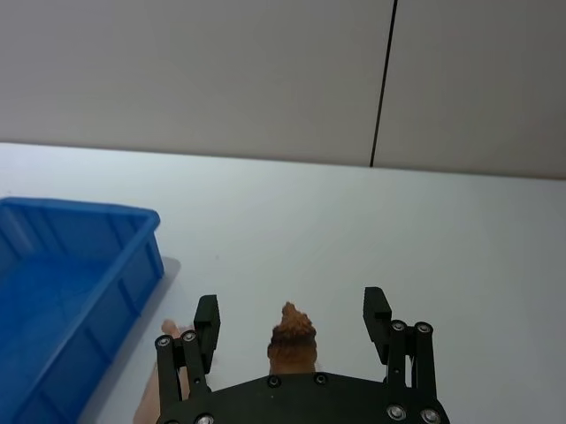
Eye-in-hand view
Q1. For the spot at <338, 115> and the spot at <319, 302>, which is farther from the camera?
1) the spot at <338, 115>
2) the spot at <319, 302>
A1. 1) the spot at <338, 115>

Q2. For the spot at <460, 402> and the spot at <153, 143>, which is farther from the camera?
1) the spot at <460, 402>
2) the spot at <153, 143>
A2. 2) the spot at <153, 143>

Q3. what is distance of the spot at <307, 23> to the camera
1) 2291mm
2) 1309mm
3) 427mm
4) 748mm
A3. 3) 427mm

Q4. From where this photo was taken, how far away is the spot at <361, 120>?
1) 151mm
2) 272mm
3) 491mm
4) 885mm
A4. 3) 491mm

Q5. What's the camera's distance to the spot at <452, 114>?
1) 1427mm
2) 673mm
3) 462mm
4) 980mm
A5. 3) 462mm

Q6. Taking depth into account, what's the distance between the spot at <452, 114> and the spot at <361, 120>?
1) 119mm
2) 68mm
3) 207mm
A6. 1) 119mm

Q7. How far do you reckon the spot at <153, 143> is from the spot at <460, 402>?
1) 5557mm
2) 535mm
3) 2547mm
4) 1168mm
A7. 2) 535mm

